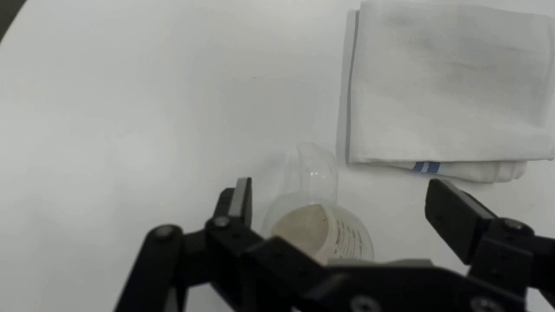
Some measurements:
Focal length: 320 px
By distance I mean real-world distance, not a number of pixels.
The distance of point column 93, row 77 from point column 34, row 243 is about one hundred sixty-five millimetres.
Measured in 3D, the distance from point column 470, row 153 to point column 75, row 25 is three hundred seventy-six millimetres.
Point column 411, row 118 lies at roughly two hundred ninety-one millimetres from the camera.
